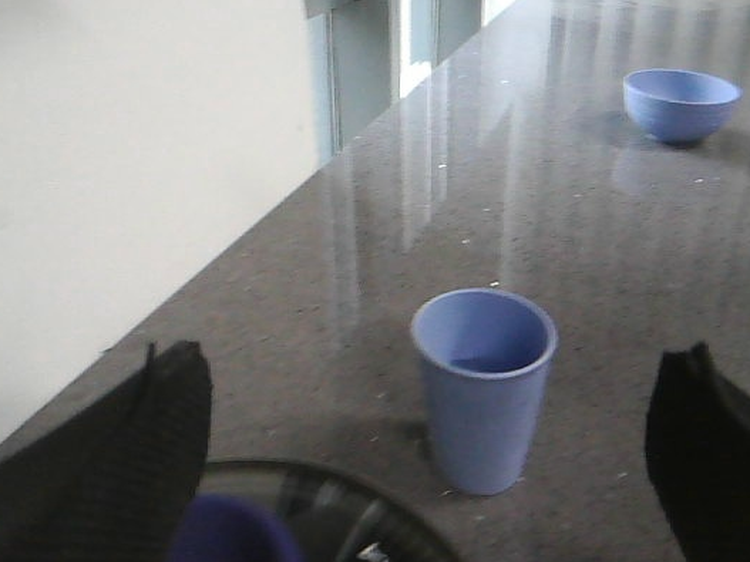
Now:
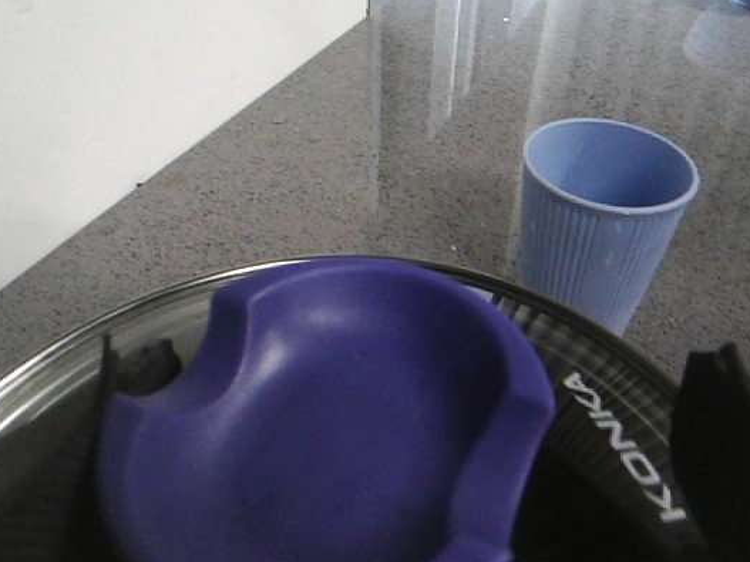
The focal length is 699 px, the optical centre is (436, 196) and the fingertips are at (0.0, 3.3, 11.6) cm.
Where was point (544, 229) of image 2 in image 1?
[434, 387]
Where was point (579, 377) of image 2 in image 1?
[378, 547]
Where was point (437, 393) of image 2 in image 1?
out of view
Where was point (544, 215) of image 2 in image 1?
[432, 376]
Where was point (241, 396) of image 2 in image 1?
out of view
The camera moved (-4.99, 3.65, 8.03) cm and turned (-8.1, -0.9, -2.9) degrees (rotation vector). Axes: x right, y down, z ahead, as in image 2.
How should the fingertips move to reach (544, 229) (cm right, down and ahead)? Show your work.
Same point in image 1: (434, 387)
Lens distortion: small
With the camera's turn undone = (434, 387) rotated by (8.1, 0.9, 2.9) degrees = (438, 284)
Parallax in x = 438 - 544 = -106 px
Pixels from centre = 438 - 436 = 2 px
Depth = (focal length * move right - pixels from centre * move ahead) / parallax = (699 * (-4.99) - 2 * 8.03) / (-106) = (-3488.01 - 16.06) / (-106) = -3504.07 / (-106) = 33.1 cm
Right of the camera = (x - centre x) * depth / focal length = (544 - 436) * 33.1 / 699 = 5.1 cm
Down from the camera = (y - centre y) * depth / focal length = (229 - 196) * 33.1 / 699 = 1.6 cm
From the fingertips = (right, down, depth) - fingertips = (5.1, 1.6, 33.1) - (0.0, 3.3, 11.6) = (5.1, -1.7, 21.5) cm
Would the fingertips close on that exact spot? no
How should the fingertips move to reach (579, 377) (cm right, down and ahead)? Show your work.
Same point in image 1: (378, 547)
Lens distortion: small
With the camera's turn undone = (378, 547) rotated by (8.1, 0.9, 2.9) degrees = (378, 428)
Parallax in x = 378 - 579 = -201 px
Pixels from centre = 378 - 436 = -58 px
Depth = (focal length * move right - pixels from centre * move ahead) / parallax = (699 * (-4.99) - (-58) * 8.03) / (-201) = (-3488.01 - (-465.74)) / (-201) = -3022.27 / (-201) = 15.0 cm
Right of the camera = (x - centre x) * depth / focal length = (579 - 436) * 15.0 / 699 = 3.1 cm
Down from the camera = (y - centre y) * depth / focal length = (377 - 196) * 15.0 / 699 = 3.9 cm
From the fingertips = (right, down, depth) - fingertips = (3.1, 3.9, 15.0) - (0.0, 3.3, 11.6) = (3.1, 0.6, 3.4) cm
Would the fingertips close on that exact spot? no
